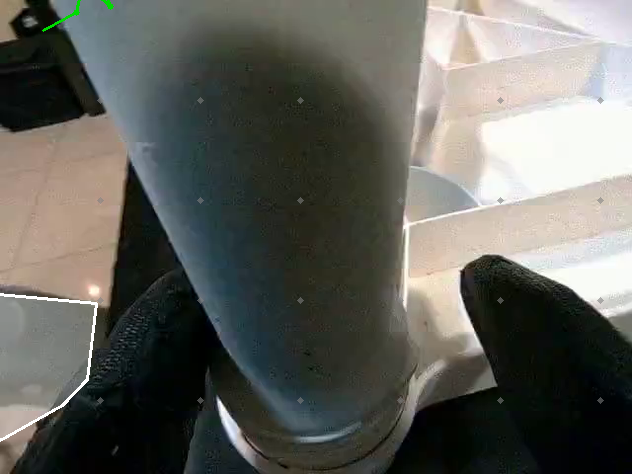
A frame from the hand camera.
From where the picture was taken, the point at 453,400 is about 135 mm away.
